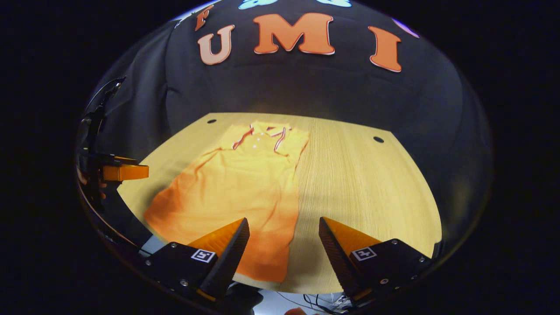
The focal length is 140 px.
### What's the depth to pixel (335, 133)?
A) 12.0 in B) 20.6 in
B

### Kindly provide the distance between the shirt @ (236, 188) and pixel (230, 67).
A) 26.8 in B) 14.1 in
A

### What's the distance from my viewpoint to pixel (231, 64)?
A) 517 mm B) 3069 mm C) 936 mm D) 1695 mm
A

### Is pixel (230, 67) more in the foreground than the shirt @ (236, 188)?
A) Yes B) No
B

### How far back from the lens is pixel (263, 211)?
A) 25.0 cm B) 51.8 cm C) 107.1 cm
A

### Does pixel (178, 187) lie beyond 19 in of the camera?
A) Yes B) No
B

